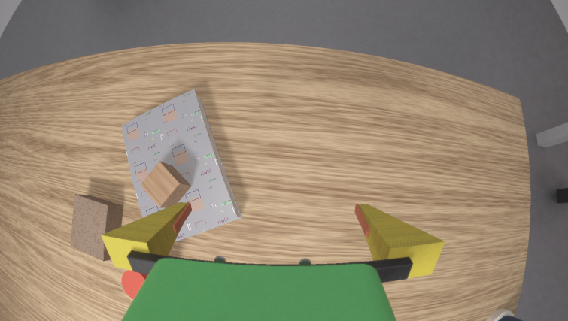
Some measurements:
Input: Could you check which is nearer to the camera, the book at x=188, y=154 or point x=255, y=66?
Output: the book at x=188, y=154
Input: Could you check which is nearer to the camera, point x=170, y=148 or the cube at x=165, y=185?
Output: the cube at x=165, y=185
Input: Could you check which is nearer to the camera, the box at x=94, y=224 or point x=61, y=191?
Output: the box at x=94, y=224
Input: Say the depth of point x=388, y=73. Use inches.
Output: 13.2 in
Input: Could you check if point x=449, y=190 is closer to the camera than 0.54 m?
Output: yes
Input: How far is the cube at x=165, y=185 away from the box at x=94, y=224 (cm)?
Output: 14.7 cm
